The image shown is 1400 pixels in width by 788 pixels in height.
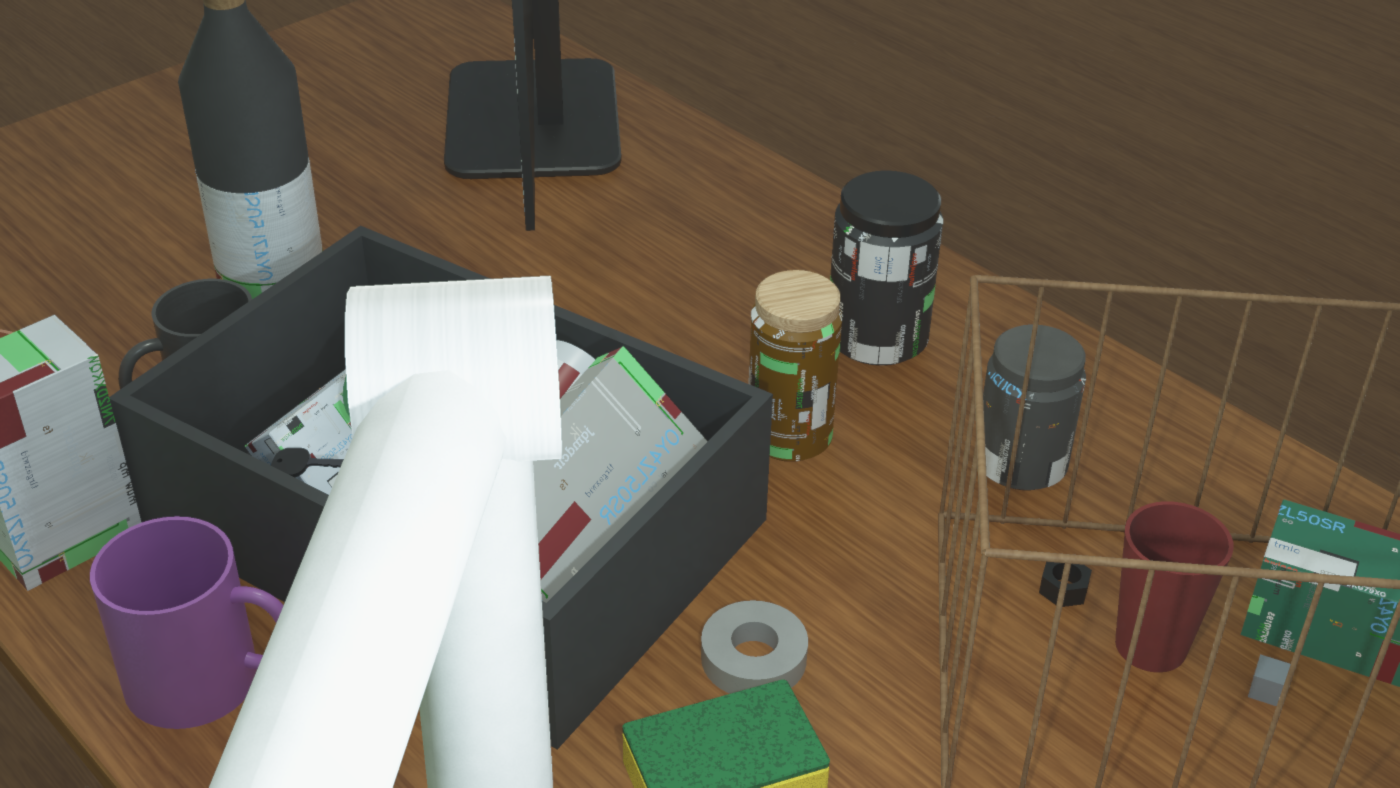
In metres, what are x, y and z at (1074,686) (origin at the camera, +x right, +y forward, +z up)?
(0.252, 1.165, -0.196)

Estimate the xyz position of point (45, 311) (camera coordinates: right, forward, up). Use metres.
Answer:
(-0.557, 1.477, 0.070)

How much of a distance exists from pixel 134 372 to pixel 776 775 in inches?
26.33

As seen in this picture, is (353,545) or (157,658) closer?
(353,545)

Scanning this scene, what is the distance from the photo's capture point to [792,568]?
4.095ft

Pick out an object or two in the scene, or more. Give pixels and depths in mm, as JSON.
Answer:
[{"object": "nut", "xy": [1073, 589], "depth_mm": 1212}]

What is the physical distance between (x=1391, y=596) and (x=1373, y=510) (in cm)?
18.7

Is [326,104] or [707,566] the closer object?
[707,566]

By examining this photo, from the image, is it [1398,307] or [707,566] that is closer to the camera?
[1398,307]

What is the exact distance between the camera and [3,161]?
166.3 cm

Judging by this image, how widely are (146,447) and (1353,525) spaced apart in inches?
32.80

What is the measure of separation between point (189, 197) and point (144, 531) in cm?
57.7

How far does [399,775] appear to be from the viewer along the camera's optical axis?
3.606 ft

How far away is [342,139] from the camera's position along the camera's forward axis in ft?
5.59

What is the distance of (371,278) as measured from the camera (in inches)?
54.38

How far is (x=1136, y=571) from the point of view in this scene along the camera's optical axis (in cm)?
112.5

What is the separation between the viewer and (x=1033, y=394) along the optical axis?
1.26m

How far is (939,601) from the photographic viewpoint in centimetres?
121.9
